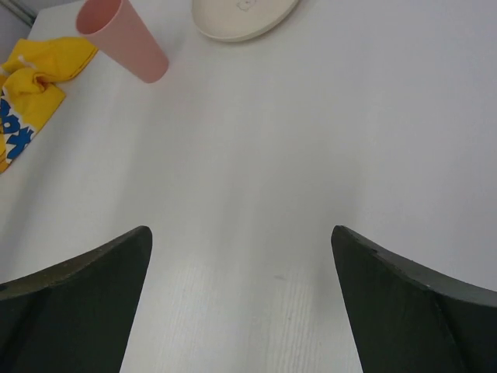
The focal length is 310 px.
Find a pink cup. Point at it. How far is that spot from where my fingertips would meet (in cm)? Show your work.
Where the fingertips would meet: pixel (240, 230), depth: about 14.9 cm
Pink cup: pixel (111, 23), depth: about 40.5 cm
Ahead = object depth - fingertip depth = 40.5 - 14.9 = 25.6 cm
Right of the fingertips: about -18.1 cm
Down from the fingertips: about -24.3 cm
Total distance = sqrt(ahead^2 + right^2 + down^2) = sqrt(25.6^2 + (-18.1)^2 + (-24.3)^2) = 39.7 cm
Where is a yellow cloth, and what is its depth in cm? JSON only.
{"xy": [36, 65], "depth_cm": 62.7}
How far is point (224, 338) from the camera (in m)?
0.35
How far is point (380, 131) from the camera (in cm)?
35.9
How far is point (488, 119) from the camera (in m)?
0.32
